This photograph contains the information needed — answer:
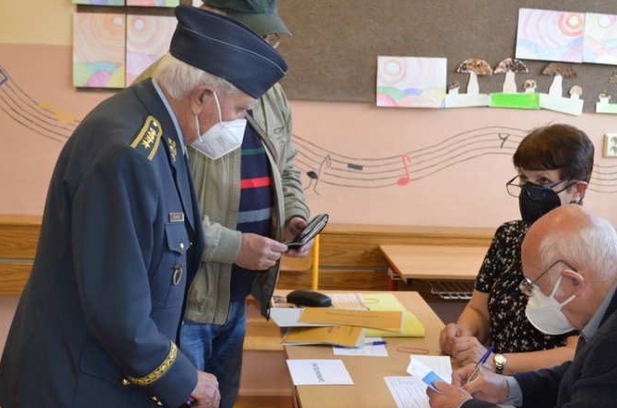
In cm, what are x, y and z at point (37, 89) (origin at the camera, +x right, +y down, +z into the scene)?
(-117, -49, 367)

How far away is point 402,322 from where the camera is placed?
251 centimetres

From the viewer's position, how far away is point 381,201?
12.8 ft

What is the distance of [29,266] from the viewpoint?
3689 millimetres

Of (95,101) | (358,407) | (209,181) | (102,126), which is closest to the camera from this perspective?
(102,126)

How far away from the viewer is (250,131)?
242 centimetres

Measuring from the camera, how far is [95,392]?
5.39 ft

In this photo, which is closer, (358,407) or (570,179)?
(358,407)

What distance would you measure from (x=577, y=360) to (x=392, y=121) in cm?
224

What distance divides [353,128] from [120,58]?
1062mm

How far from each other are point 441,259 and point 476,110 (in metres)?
0.76

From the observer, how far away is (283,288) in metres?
3.77

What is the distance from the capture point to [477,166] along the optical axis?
391 centimetres

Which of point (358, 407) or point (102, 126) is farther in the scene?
point (358, 407)

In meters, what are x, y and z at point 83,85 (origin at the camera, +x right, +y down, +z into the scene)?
(-0.97, -0.51, 3.66)

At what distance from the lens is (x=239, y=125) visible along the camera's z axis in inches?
81.6

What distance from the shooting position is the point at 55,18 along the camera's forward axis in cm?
363

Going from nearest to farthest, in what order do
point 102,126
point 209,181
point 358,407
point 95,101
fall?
point 102,126 → point 358,407 → point 209,181 → point 95,101

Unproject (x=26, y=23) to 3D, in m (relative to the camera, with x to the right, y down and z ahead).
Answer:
(-1.20, -0.76, 3.62)

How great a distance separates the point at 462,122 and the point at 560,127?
57.3 inches

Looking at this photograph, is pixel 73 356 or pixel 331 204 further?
pixel 331 204

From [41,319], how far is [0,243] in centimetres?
215

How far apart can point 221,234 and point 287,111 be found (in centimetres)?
58
